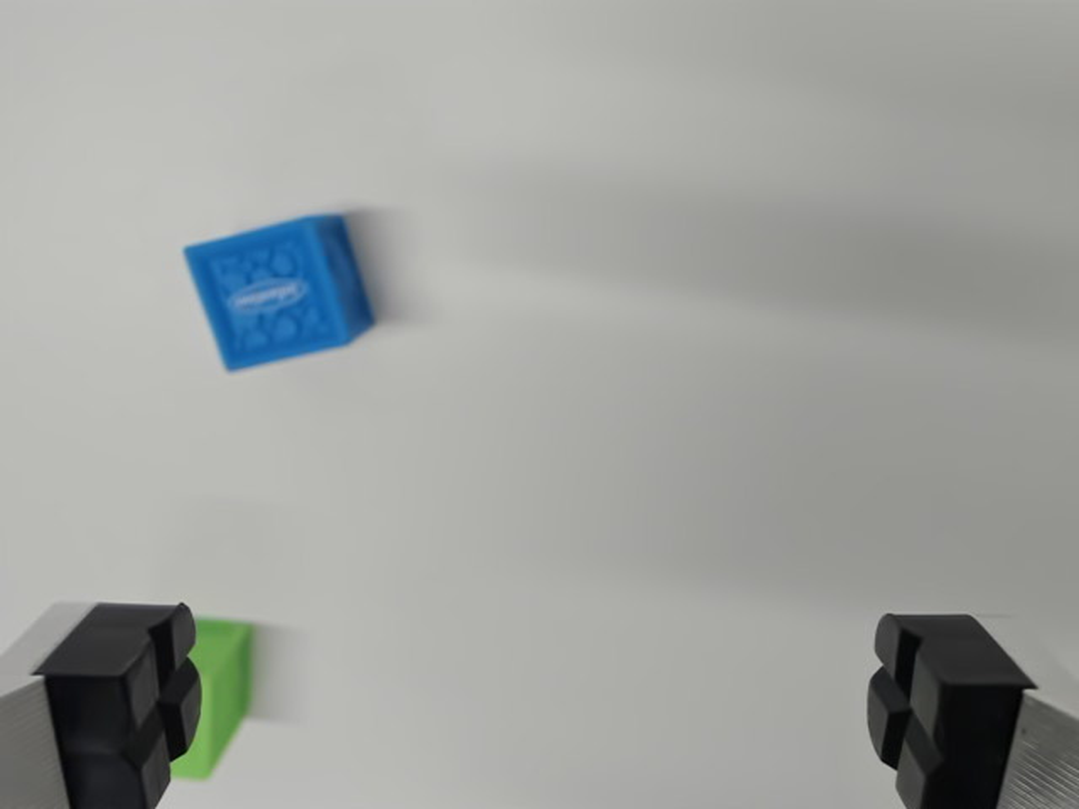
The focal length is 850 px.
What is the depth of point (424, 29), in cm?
37.5
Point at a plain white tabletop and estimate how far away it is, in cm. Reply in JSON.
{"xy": [675, 439], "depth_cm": 41.5}
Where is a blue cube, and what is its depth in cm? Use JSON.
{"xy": [279, 290], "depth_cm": 35.2}
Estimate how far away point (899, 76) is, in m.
0.377
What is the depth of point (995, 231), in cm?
39.1
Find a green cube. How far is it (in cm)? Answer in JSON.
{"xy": [223, 700], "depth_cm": 41.3}
